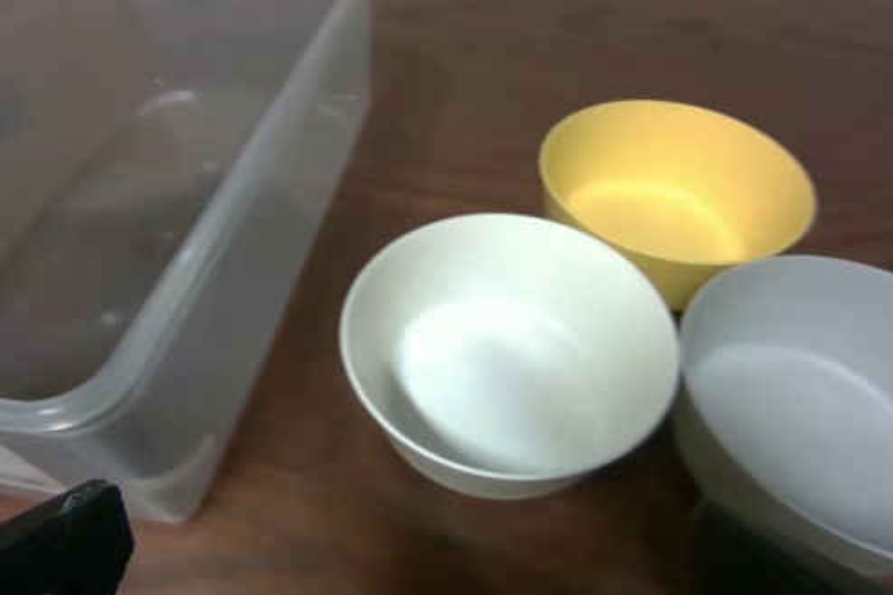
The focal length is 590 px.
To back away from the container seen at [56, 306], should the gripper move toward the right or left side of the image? right
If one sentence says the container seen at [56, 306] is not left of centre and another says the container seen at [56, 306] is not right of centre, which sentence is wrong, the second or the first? the first
